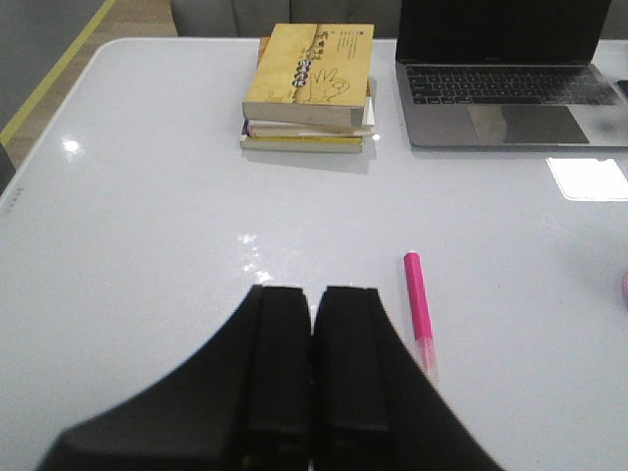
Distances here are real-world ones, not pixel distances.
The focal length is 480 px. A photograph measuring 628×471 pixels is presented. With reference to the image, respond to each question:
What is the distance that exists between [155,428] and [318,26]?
708mm

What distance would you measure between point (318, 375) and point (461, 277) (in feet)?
1.353

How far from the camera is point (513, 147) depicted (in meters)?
0.603

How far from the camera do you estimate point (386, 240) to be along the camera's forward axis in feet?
1.645

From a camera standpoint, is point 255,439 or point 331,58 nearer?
point 255,439

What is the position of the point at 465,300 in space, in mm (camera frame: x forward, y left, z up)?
(451, -141, -81)

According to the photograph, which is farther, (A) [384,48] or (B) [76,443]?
(A) [384,48]

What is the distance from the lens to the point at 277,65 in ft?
2.066

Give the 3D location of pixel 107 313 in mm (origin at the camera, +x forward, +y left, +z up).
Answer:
(439, 188, -90)

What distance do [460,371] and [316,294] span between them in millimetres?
142

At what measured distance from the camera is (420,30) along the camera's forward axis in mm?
715

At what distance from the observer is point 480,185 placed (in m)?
0.559

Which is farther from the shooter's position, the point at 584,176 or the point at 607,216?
the point at 584,176

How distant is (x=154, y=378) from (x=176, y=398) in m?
0.360

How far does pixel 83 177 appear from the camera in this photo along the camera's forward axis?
1.863 feet

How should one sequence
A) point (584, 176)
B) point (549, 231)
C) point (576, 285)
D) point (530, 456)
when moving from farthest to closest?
1. point (584, 176)
2. point (549, 231)
3. point (576, 285)
4. point (530, 456)

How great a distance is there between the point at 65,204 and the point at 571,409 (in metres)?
0.529

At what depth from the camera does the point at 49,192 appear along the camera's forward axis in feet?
1.801

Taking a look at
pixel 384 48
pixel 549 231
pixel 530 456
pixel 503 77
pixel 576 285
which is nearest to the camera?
pixel 530 456

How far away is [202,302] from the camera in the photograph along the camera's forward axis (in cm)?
44.8

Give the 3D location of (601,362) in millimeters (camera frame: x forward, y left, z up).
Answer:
(409, -242, -125)

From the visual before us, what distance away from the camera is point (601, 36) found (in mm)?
990

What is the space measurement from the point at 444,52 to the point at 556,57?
0.560 ft
